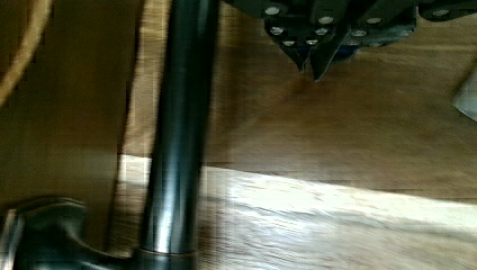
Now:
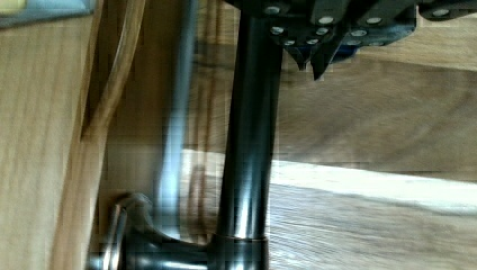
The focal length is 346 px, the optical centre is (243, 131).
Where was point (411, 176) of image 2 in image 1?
[233, 169]
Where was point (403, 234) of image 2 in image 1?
[219, 232]
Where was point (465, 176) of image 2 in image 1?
[293, 170]
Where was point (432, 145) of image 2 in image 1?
[259, 137]
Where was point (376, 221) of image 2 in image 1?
hidden
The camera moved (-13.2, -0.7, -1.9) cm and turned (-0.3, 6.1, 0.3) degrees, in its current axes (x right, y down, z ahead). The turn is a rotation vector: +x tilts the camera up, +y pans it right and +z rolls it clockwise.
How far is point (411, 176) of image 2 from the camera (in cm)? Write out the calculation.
Match in image 1: (233, 169)
Lens distortion: small
Corrected for the turn = (233, 169) rotated by (0.3, -6.1, -0.3) degrees = (196, 168)
Shift in x = 196 - 411 = -215 px
Pixels from centre = 196 - 243 = -47 px
Depth = (focal length * move right - pixels from centre * move ahead) / shift = (346 * (-13.2) - (-47) * (-1.9)) / (-215) = (-4567.2 - 89.3) / (-215) = -4656.5 / (-215) = 21.7 cm
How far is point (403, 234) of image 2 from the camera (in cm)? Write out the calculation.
Match in image 1: (219, 232)
Lens distortion: small
Corrected for the turn = (219, 232) rotated by (0.3, -6.1, -0.3) degrees = (182, 232)
Shift in x = 182 - 403 = -221 px
Pixels from centre = 182 - 243 = -61 px
Depth = (focal length * move right - pixels from centre * move ahead) / shift = (346 * (-13.2) - (-61) * (-1.9)) / (-221) = (-4567.2 - 115.9) / (-221) = -4683.1 / (-221) = 21.2 cm
